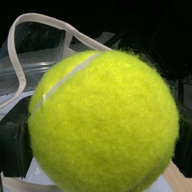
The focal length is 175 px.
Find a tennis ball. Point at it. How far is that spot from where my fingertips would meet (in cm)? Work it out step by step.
Where the fingertips would meet: at (95, 105), depth ≈ 11.2 cm
Tennis ball: at (104, 120), depth ≈ 6.1 cm
Forward = object depth - fingertip depth = 6.1 - 11.2 = -5.1 cm
Right of the fingertips ≈ -0.1 cm
Down from the fingertips ≈ 0.2 cm
Distance = √(forward² + right² + down²) = √((-5.1)² + (-0.1)² + 0.2²) = 5.1 cm
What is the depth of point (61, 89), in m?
0.066
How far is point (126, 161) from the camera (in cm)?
6.1
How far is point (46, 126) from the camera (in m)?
0.067
